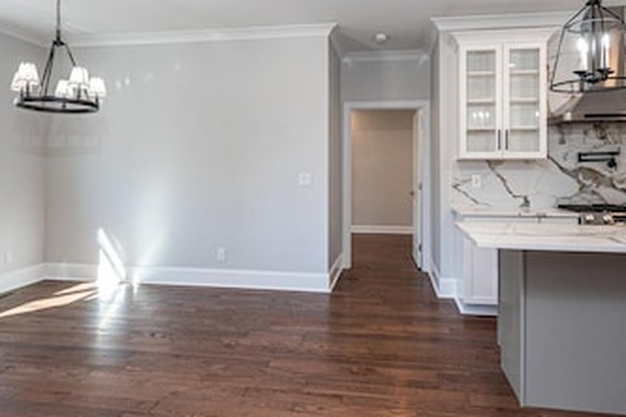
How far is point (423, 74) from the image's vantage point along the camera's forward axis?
17.7 ft

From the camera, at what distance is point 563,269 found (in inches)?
95.2

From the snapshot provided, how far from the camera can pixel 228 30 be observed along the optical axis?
464cm

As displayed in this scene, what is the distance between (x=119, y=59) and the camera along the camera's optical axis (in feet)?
16.1

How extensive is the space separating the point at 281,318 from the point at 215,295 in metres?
0.97

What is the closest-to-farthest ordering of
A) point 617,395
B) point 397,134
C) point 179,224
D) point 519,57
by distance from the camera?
point 617,395 → point 519,57 → point 179,224 → point 397,134

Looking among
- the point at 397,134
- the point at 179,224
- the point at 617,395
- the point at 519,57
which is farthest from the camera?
the point at 397,134

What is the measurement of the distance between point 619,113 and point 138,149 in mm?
4594

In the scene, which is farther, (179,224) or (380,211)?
(380,211)

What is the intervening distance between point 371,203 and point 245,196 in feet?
15.0

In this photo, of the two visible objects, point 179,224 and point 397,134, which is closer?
point 179,224

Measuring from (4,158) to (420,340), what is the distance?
440cm

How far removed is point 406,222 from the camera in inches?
353

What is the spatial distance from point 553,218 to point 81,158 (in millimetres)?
4851

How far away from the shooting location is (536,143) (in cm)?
416

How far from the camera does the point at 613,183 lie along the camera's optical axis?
426 cm

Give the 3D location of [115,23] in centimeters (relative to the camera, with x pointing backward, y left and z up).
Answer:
(-442, 199, 189)

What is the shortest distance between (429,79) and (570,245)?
366 cm

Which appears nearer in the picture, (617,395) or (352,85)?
(617,395)

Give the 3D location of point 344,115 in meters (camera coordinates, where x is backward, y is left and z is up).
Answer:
(-5.62, -0.40, 1.20)

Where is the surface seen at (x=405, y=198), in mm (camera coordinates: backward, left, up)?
(-8892, -1800, 254)

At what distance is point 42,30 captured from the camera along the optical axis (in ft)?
15.1

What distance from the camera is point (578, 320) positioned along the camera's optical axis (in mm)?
2458
